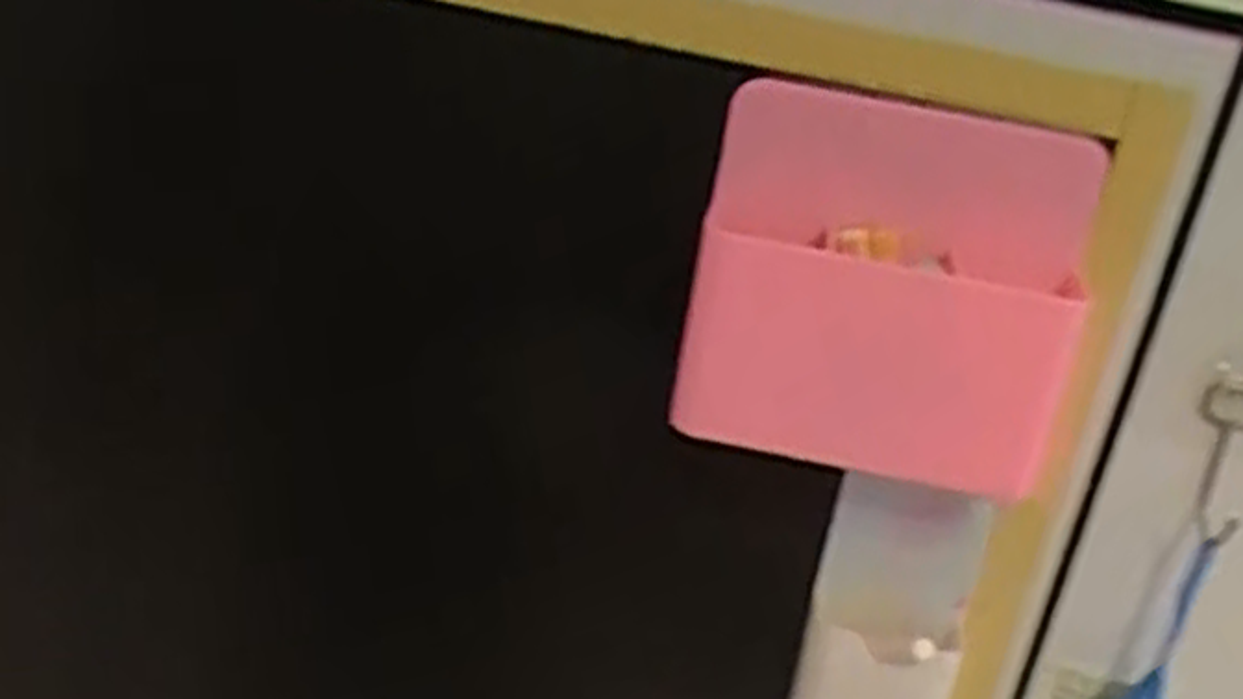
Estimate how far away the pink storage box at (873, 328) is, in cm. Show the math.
Edges: (699, 241), (1085, 320)
True size ≈ 12.9 cm
Size in the image = sqrt((1085 - 699)^2 + (320 - 241)^2) = 394 px
Focal length ≈ 1330 px
Depth = focal length * true size / size in the image = 1330 * 12.9 / 394 = 43.5 cm
